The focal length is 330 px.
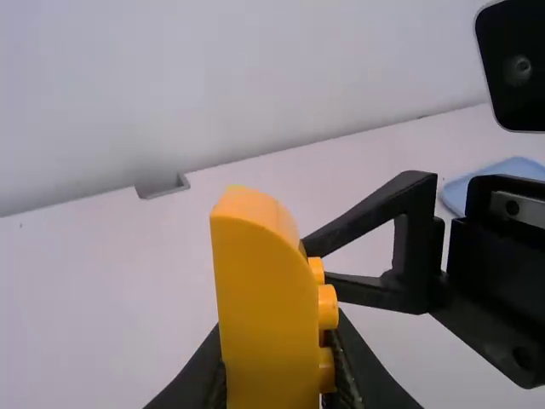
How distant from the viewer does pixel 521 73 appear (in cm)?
10.1

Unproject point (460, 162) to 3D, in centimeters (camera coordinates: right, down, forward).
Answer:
(32.2, -8.1, 59.0)

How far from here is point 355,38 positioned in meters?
0.492

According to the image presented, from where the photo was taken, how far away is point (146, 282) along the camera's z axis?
1.088 feet

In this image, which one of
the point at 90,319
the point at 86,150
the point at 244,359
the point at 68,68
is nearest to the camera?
the point at 244,359

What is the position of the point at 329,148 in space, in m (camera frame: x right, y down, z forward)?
(0.082, -0.099, 0.558)

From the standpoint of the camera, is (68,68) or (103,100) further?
(103,100)

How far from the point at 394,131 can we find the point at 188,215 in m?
0.432

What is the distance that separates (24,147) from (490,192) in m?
0.424

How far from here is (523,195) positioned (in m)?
0.125

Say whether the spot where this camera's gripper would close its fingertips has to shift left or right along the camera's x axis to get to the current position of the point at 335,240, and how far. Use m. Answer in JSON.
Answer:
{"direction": "right", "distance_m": 0.022}

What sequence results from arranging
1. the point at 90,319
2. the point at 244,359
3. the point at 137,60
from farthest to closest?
1. the point at 137,60
2. the point at 90,319
3. the point at 244,359

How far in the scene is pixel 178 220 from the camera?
1.302ft

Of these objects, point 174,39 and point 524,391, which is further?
point 174,39

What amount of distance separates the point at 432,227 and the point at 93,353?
0.932ft

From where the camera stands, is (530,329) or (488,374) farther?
(488,374)

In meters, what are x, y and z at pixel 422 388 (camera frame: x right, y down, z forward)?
(0.129, 0.163, 0.296)

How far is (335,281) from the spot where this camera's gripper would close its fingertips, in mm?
49

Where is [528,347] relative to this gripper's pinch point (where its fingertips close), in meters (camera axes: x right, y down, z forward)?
(0.083, 0.013, 0.016)

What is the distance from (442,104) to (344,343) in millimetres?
792

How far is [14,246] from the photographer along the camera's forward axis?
33.9 centimetres

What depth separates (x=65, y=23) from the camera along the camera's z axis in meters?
0.303

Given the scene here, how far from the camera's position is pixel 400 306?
0.151m

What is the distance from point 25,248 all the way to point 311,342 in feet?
1.262

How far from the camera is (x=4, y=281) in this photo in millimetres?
311

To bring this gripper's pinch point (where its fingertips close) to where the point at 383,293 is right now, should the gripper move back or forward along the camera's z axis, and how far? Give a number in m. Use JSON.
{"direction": "forward", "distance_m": 0.051}

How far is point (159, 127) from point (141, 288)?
0.672 ft
